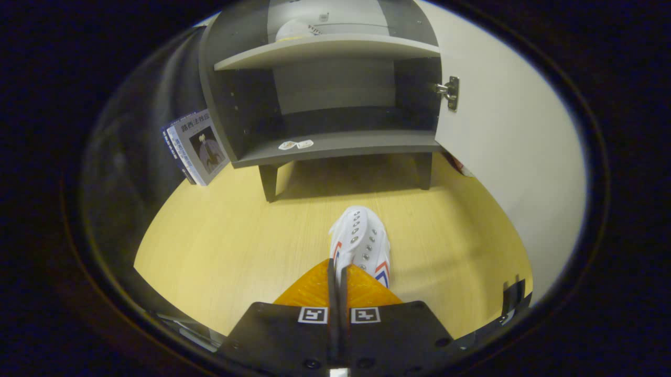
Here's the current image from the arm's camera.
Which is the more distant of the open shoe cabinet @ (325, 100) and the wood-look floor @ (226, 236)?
The open shoe cabinet
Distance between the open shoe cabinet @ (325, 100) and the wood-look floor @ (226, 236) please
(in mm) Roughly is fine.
490 millimeters
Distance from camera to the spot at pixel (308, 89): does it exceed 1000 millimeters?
No
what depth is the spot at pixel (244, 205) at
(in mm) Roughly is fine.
326 millimeters
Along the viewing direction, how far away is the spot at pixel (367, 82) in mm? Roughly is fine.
403 millimeters
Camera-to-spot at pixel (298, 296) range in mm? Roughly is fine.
88 millimeters
